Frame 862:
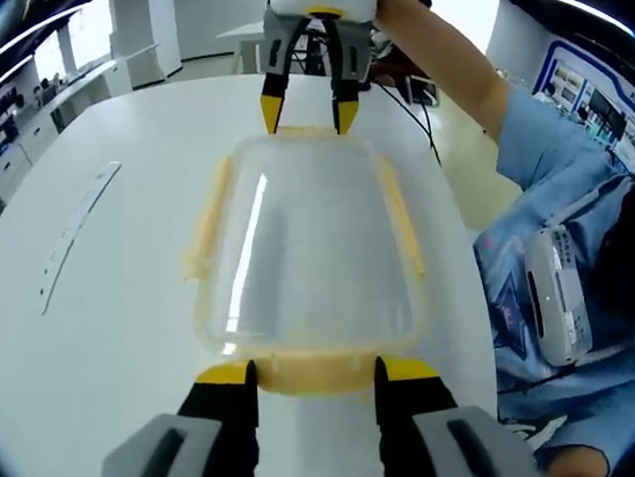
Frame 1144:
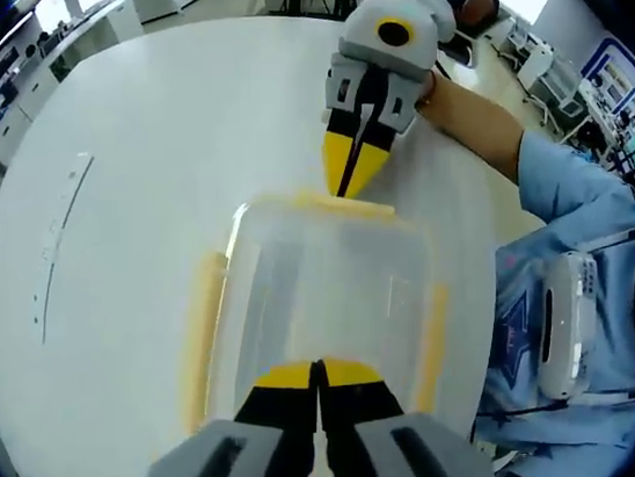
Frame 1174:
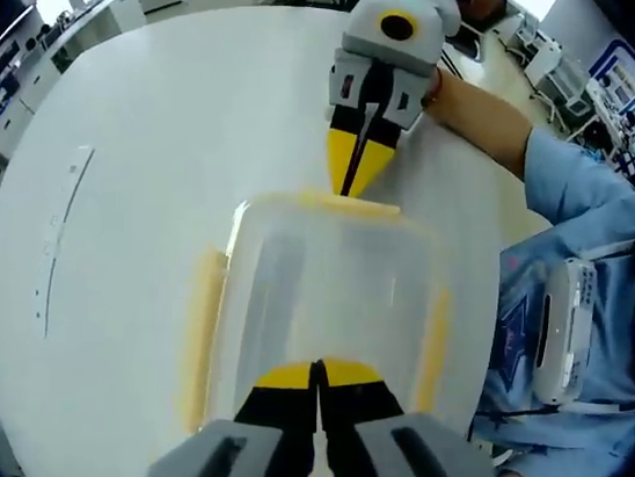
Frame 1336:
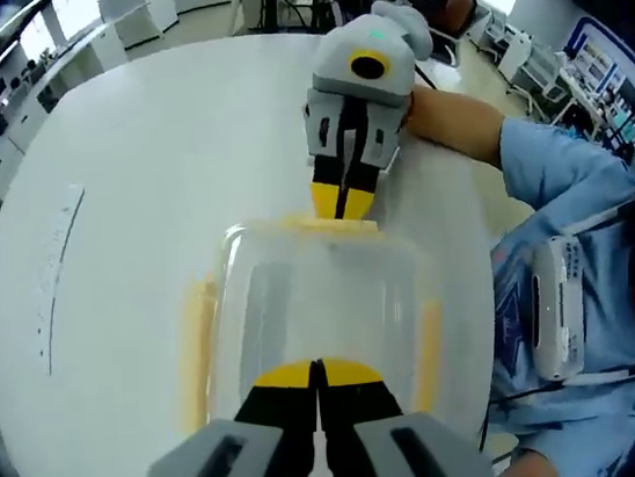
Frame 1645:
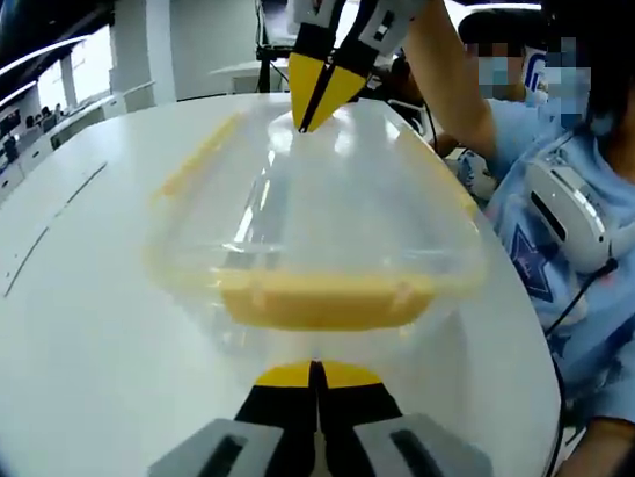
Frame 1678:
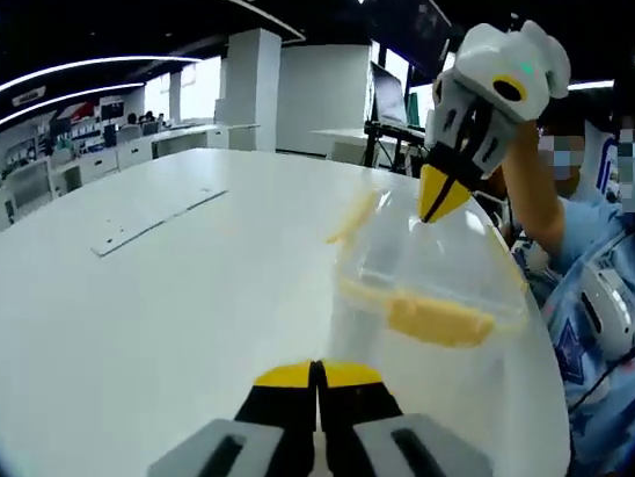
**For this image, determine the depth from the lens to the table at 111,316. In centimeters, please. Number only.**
16.6

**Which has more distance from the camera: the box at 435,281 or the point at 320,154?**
point at 320,154

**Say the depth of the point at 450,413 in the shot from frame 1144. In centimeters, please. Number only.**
17.4

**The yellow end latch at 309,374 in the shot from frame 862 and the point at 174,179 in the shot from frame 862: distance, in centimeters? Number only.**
32.5

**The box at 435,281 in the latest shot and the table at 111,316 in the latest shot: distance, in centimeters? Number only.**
35.2

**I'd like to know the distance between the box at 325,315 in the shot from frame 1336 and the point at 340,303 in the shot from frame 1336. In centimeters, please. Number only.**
1.7

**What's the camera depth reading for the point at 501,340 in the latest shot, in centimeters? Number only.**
17.8

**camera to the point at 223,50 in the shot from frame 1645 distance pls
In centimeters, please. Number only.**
319.9

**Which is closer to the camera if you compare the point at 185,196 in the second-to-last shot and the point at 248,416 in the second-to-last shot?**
point at 248,416 in the second-to-last shot

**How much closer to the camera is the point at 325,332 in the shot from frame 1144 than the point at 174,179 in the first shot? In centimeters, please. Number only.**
10.9

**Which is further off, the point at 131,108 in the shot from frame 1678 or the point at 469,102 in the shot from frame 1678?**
point at 131,108 in the shot from frame 1678

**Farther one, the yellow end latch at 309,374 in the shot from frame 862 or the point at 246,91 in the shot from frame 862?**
point at 246,91 in the shot from frame 862

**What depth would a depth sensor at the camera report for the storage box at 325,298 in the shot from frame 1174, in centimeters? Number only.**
20.5

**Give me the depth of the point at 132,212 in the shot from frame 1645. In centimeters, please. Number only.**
20.1

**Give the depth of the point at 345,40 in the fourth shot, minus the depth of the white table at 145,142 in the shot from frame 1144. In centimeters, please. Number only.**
-13.0

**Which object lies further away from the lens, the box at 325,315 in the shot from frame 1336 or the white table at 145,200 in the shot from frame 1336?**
white table

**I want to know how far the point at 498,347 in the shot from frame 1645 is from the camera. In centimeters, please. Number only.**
14.9

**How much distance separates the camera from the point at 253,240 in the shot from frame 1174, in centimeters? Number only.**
21.5

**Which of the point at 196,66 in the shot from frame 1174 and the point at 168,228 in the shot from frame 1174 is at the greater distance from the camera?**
point at 196,66 in the shot from frame 1174

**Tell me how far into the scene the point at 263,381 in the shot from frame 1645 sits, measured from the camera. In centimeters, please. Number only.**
7.9

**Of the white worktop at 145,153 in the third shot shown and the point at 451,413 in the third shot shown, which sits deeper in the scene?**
white worktop at 145,153 in the third shot shown

